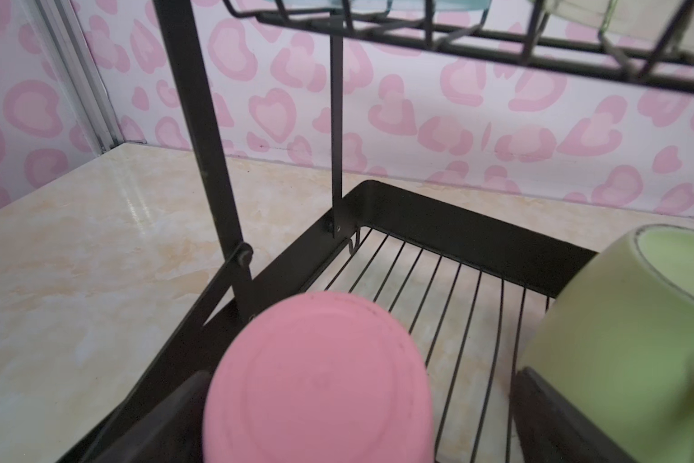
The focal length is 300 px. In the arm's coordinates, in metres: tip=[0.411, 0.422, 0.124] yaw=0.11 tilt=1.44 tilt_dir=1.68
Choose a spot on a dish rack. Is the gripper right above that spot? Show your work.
Dish rack: pixel (468, 229)
Where the gripper would land: (357, 389)
Error right in the picture ≈ 0.095 m
Error up in the picture ≈ 0.156 m
Picture right, in the arm's axes = (cos(yaw), sin(yaw)) = (cos(0.11), sin(0.11)) = (0.994, 0.110)
Picture up, in the arm's axes = (-sin(yaw), cos(yaw)) = (-0.110, 0.994)
Move = error right × picture right + error up × picture up = 0.095 × (0.994, 0.110) + 0.156 × (-0.110, 0.994) = (0.077, 0.166) m
New position = tip + move = (0.411, 0.422) + (0.077, 0.166) = (0.488, 0.588) m
Distance to move = √(0.077² + 0.166²) = 0.183 m
Lined up (within 0.02 m)? 0.183 ≥ 0.02, so no
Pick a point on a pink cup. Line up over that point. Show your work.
Pink cup: pixel (319, 388)
Where the gripper would land: (357, 389)
Error right in the picture ≈ -0.009 m
Error up in the picture ≈ -0.012 m
Picture right, in the arm's axes = (cos(yaw), sin(yaw)) = (cos(0.11), sin(0.11)) = (0.994, 0.110)
Picture up, in the arm's axes = (-sin(yaw), cos(yaw)) = (-0.110, 0.994)
Move = error right × picture right + error up × picture up = -0.009 × (0.994, 0.110) + (-0.012) × (-0.110, 0.994) = (-0.008, -0.013) m
New position = tip + move = (0.411, 0.422) + (-0.008, -0.013) = (0.403, 0.409) m
Distance to move = √((-0.008)² + (-0.013)²) = 0.015 m
Lined up to begin with (within 0.02 m)? 0.015 < 0.02, so yes
